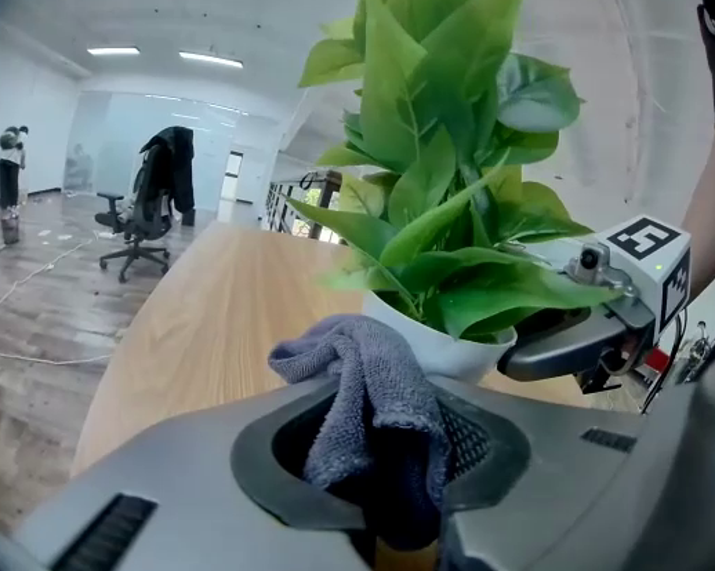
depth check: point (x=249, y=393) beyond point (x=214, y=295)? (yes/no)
No
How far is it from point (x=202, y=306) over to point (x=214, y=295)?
Approximately 3.3cm.
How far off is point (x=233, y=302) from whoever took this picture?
26.1cm from the camera.
